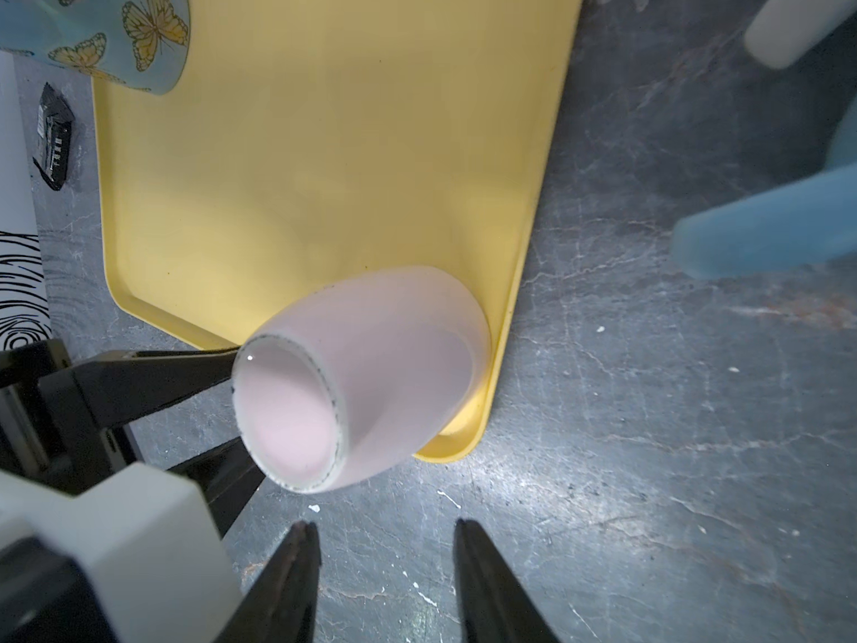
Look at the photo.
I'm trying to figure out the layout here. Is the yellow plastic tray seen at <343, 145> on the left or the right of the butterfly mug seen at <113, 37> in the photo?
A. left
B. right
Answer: B.
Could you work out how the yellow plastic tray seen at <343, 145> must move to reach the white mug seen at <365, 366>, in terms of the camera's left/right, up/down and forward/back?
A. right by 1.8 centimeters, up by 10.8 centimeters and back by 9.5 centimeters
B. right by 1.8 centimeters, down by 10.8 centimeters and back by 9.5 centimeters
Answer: B.
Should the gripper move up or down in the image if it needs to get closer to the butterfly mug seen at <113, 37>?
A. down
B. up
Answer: B.
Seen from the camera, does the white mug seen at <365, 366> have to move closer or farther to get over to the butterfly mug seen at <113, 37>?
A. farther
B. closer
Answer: A.
